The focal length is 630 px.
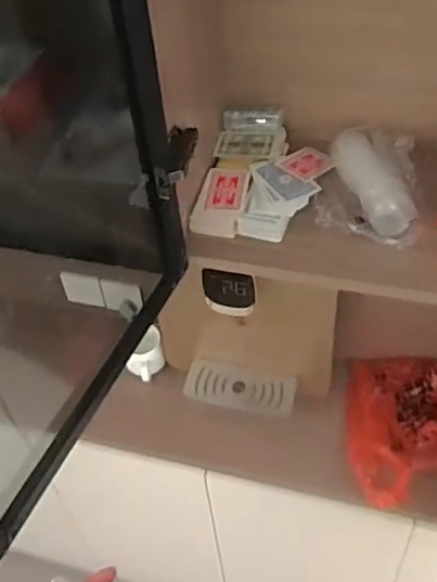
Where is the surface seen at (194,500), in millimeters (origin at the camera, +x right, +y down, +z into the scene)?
(-58, 496, 1618)

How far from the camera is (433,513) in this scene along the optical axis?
1037 mm

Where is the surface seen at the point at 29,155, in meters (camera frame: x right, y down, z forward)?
(-0.252, -0.185, 0.818)

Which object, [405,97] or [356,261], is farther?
[405,97]

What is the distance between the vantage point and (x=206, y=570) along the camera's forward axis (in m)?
1.594

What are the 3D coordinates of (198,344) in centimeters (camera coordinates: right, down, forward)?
(-3.8, 9.4, 124.3)

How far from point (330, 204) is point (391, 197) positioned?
7.5 cm

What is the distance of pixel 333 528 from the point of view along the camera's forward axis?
1.547 meters

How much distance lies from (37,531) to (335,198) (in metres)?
1.134

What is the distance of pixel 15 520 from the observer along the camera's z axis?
0.579 metres

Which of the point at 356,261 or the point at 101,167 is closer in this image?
the point at 356,261

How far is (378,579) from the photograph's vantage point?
151.2cm

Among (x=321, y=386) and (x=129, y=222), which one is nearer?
(x=129, y=222)

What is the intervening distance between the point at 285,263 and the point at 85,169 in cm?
30.6

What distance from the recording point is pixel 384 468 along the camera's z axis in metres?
1.078

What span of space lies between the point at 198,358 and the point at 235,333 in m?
0.085

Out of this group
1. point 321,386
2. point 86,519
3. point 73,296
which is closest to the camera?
point 321,386

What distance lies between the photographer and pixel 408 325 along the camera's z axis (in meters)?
1.202

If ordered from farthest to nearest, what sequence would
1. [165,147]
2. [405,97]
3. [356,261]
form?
[405,97], [356,261], [165,147]

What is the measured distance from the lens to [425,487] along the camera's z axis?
3.435 ft

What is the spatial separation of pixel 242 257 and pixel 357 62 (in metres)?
0.316

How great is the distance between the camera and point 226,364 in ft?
3.887

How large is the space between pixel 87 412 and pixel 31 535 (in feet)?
3.289
